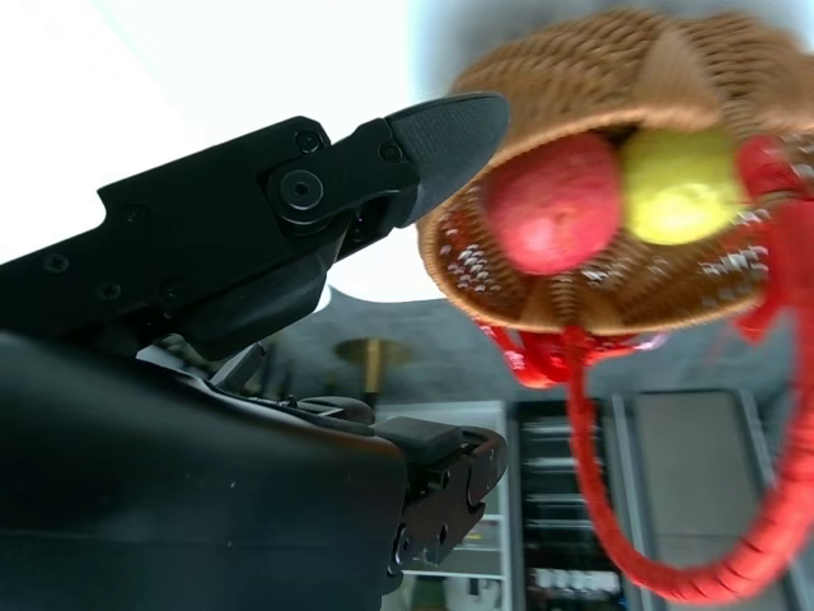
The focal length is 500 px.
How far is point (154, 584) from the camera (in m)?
0.056
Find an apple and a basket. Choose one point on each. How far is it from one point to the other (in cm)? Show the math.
Apple: pixel (552, 204), depth ≈ 21.3 cm
Basket: pixel (598, 77), depth ≈ 15.6 cm
Difference across the image ≈ 2.8 cm
Depth difference = 21.3 − 15.6 = 5.7 cm
Total distance = √(difference across the image² + depth difference²) = √(2.8² + 5.7²) = 6.4 cm
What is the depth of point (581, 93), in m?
0.156
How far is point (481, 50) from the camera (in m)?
0.235
